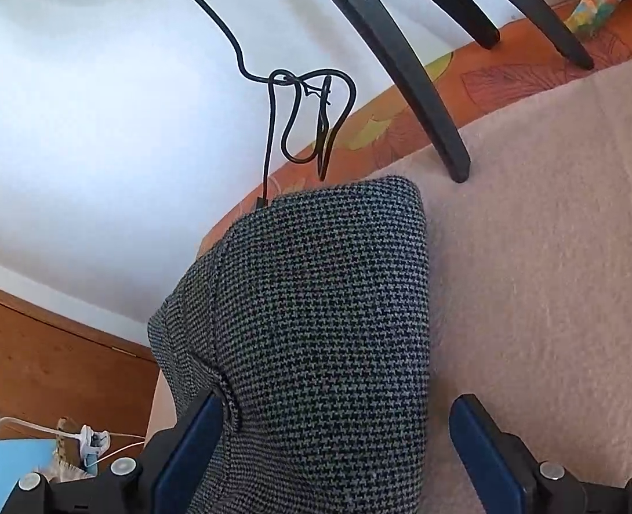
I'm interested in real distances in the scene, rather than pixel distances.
how far away is the spot at pixel x=440, y=2 from the spot at pixel x=313, y=5
Roughly is fine.
That's roughly 123 mm.
distance camera the spot at pixel x=440, y=2
Roughly is fine.
143 mm from the camera.
How much distance lies between the spot at pixel x=487, y=207 and the spot at pixel x=627, y=424, point to point? Roughly is fine.
Roughly 95 mm.
depth from camera for the spot at pixel x=313, y=5
Roughly is fine.
About 227 mm from the camera.
how far past the spot at pixel x=487, y=207 is the spot at pixel x=145, y=103, depth-wise
Roughly is fine.
190 mm behind.
What's the z-distance of the spot at pixel x=627, y=424 from the camera? Roughly is fine.
It's 61 mm away.
Depth-wise, the spot at pixel x=611, y=361 or the spot at pixel x=362, y=82: which comes first?
Looks like the spot at pixel x=611, y=361.
Estimate the distance that separates the spot at pixel x=362, y=82 and the spot at pixel x=611, y=361. Roughly is fine.
My estimate is 277 mm.
